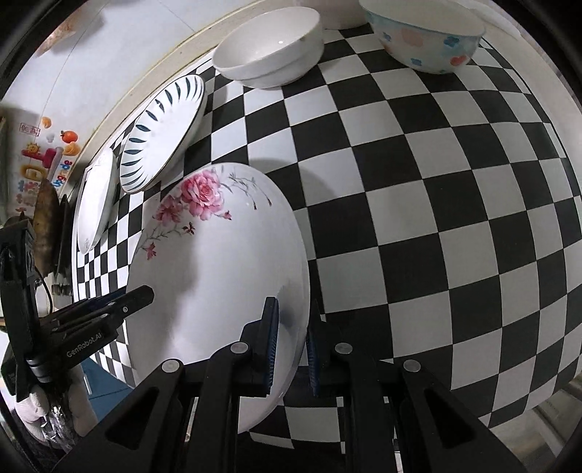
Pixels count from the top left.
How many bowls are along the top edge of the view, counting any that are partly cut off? Two
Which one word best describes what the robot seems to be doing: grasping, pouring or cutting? Grasping
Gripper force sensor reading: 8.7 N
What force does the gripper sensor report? 8.7 N
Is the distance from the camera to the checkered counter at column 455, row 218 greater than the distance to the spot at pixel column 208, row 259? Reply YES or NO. NO.
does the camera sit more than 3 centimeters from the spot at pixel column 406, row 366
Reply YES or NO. YES.
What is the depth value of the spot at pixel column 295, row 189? Approximately 17.4 centimeters.
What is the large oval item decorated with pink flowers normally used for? Serving food
